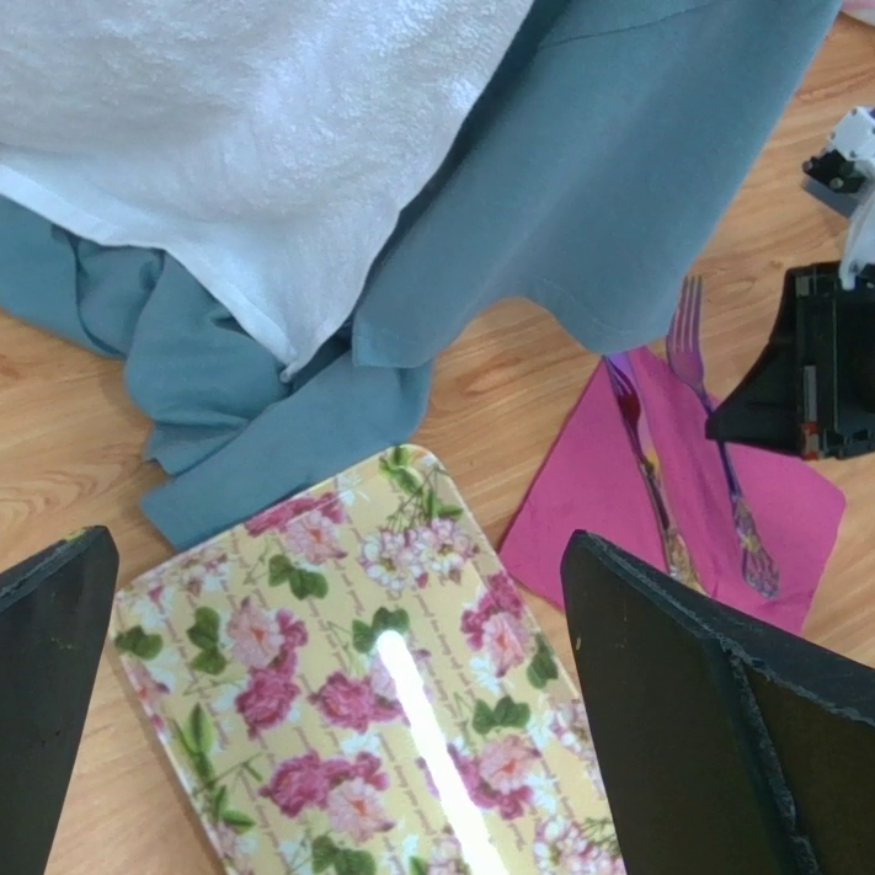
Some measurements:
The sideways direction that takes the gripper away from the utensil located at (618, 383) is left.
The sideways direction that takes the gripper away from the napkin located at (585, 494) is left.
